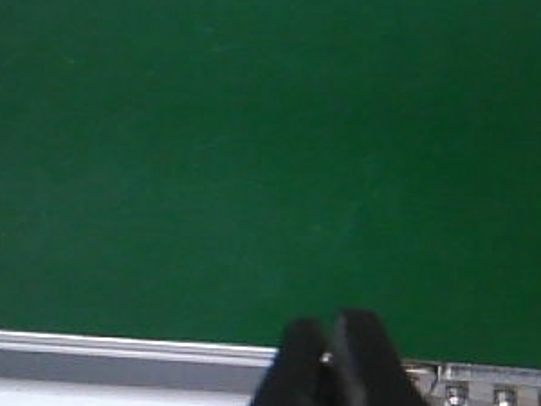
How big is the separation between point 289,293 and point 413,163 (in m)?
0.060

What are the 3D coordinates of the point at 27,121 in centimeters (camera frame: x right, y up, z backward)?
(-8.1, 2.7, -30.2)

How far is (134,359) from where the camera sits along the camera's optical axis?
11.07 inches

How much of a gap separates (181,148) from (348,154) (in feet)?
0.183

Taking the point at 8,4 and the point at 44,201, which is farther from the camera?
the point at 8,4

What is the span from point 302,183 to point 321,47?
0.052 m

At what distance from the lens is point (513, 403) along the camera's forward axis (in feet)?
0.888

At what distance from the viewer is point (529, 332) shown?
10.59 inches

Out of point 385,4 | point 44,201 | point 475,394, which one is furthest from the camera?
point 385,4

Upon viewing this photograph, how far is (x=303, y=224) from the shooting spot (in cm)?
28.5

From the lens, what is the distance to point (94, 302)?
0.279 meters

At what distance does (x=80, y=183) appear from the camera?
29.4cm

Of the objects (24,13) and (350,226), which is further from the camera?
(24,13)

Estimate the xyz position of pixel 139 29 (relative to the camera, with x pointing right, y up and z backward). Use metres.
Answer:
(-0.046, 0.061, -0.314)

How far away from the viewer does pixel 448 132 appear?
0.296 m

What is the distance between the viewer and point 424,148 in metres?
0.294

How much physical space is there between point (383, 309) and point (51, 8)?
15.8 centimetres

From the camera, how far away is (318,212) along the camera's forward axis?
28.7cm

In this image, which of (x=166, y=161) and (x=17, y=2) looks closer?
(x=166, y=161)

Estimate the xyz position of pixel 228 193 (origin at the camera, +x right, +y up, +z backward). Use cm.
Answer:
(-1.4, 0.3, -29.0)

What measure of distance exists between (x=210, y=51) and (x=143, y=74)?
0.024 meters

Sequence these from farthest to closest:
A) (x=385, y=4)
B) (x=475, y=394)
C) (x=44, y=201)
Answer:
(x=385, y=4) > (x=44, y=201) > (x=475, y=394)

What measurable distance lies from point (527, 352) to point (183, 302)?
0.105 m
